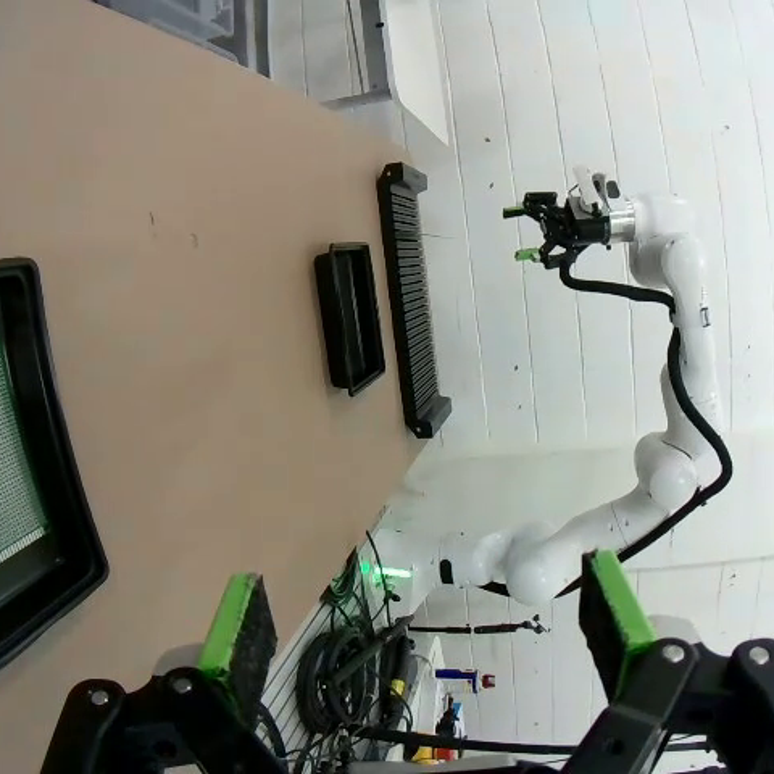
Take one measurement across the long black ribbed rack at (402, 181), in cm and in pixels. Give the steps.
True size ≈ 47.8 cm
Opposite edges: (399, 162), (429, 435)
Apparent size = √((429 − 399)² + (435 − 162)²) = 275 px
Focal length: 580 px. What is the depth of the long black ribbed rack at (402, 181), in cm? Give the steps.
Distance = focal length × true size / apparent size = 580 × 47.8 / 275 = 100.8 cm
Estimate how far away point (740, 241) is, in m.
1.82
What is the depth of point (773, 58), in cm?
163.4
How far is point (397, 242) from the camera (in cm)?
95.5
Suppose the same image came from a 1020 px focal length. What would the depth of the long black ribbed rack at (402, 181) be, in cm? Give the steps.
Distance = focal length × true size / apparent size = 1020 × 47.8 / 275 = 177.3 cm
